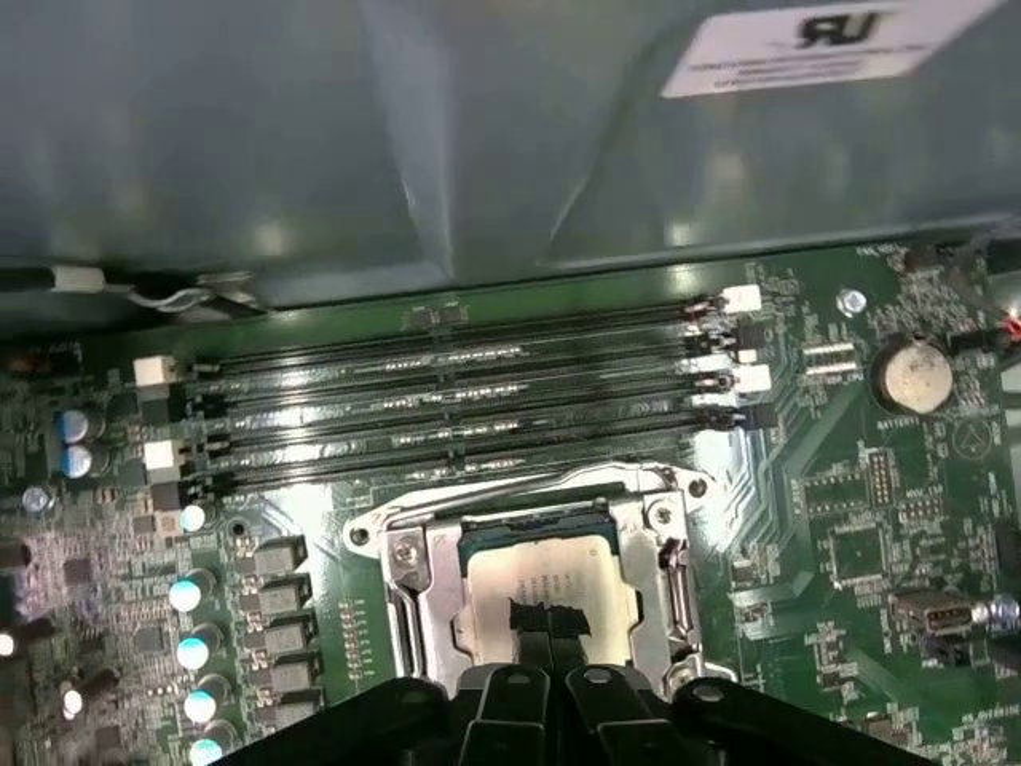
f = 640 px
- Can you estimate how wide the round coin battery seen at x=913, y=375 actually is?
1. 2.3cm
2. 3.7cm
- 1. 2.3cm
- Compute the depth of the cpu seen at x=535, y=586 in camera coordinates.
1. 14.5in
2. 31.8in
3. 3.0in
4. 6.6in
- 4. 6.6in
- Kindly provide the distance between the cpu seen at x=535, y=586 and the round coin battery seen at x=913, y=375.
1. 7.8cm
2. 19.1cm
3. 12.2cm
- 3. 12.2cm
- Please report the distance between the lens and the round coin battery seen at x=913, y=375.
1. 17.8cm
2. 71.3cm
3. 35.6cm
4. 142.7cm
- 1. 17.8cm
